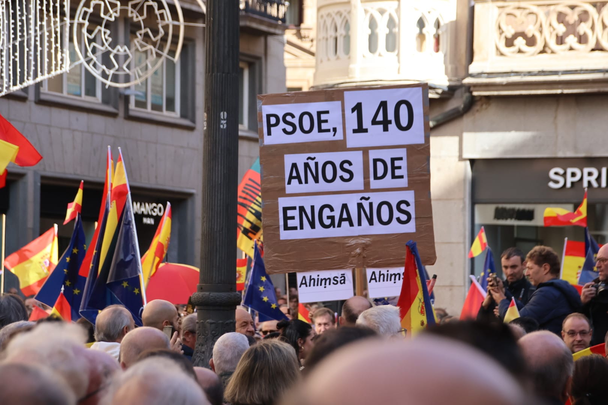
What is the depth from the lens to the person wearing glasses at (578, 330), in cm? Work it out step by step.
Edge pixels: (574, 312), (573, 353)
Actual size across the line of sight: about 27.5 cm
Size in the image = sqrt((574 - 573)^2 + (353 - 312)^2) = 41 px
Focal length: about 1880 px
Distance = focal length * actual size / size in the image = 1880 * 27.5 / 41 = 1261.0 cm
